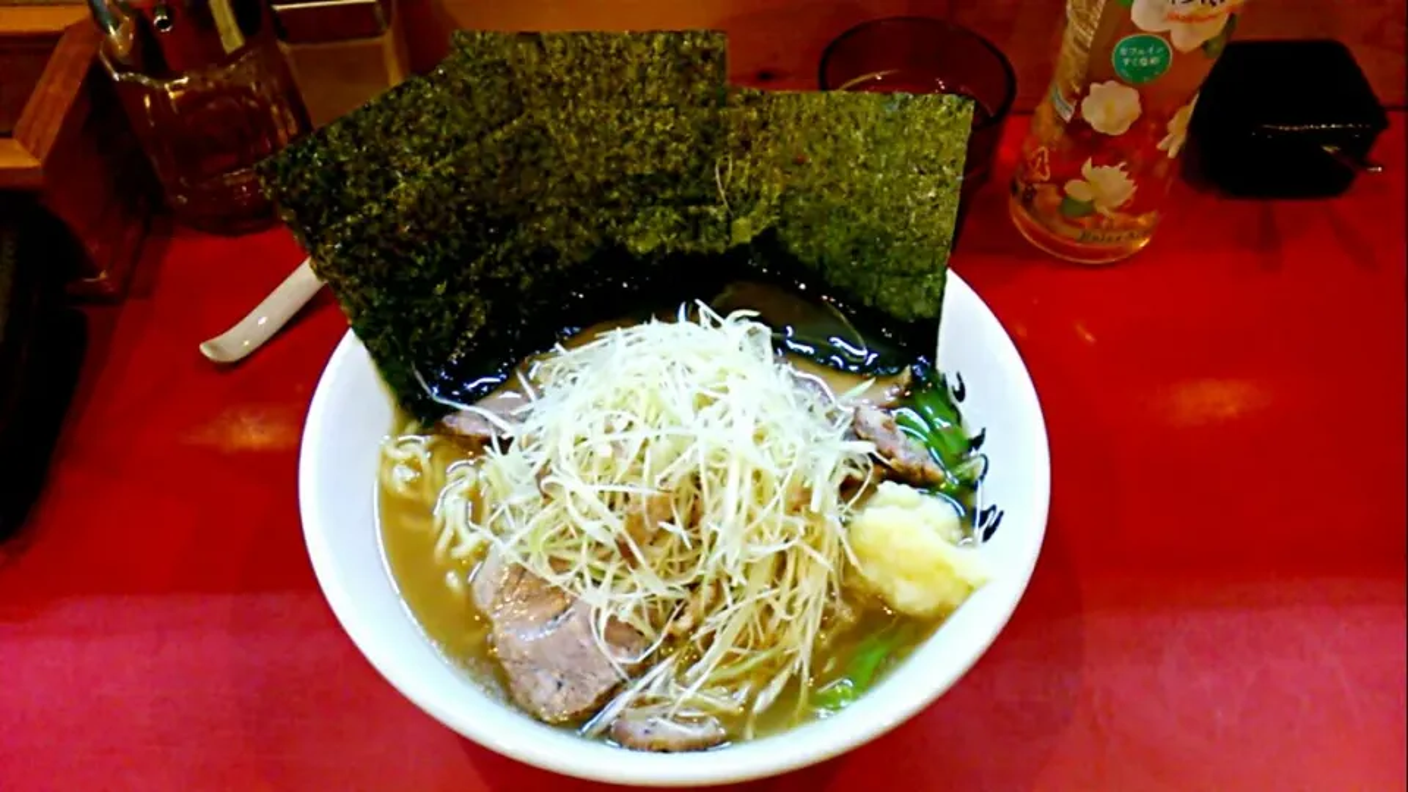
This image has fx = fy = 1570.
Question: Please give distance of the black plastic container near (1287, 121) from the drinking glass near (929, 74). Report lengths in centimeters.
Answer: 13.9 centimeters

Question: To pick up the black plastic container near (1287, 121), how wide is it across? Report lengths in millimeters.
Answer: 75 millimeters

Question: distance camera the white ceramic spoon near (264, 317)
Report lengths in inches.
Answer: 23.1 inches

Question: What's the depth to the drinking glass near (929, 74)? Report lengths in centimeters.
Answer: 61.2 centimeters

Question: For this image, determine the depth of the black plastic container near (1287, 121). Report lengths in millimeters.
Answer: 608 millimeters

